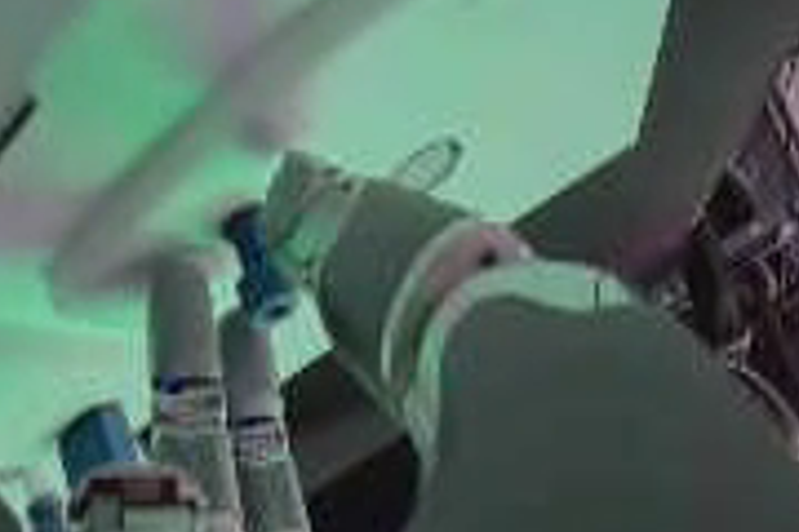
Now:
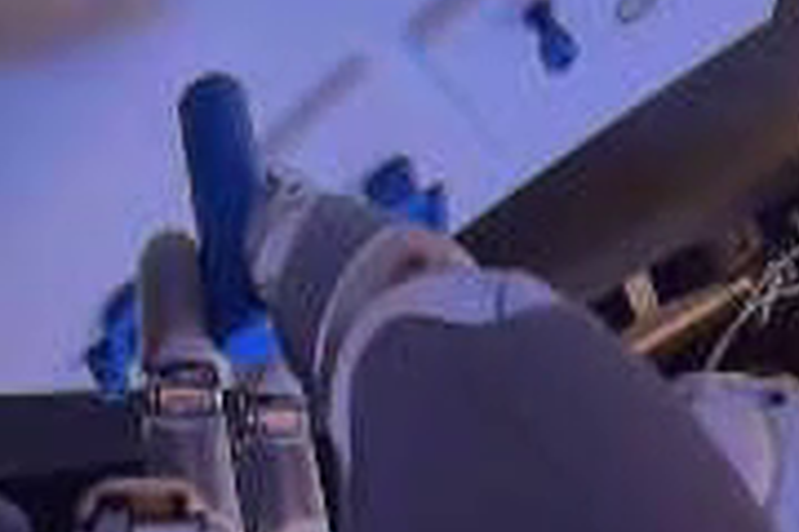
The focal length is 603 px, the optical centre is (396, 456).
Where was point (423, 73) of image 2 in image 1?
[89, 324]
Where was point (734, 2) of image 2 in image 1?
[584, 136]
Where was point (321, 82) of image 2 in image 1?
out of view
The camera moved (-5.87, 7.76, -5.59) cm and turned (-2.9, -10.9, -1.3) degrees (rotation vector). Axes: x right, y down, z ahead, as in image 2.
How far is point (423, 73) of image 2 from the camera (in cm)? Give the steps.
In image 1: (89, 324)
Lens distortion: too large to triangulate
Estimated depth ~ 20.4 cm
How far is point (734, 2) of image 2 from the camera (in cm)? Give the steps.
In image 1: (584, 136)
Lens distortion: too large to triangulate
Estimated depth ~ 23.4 cm
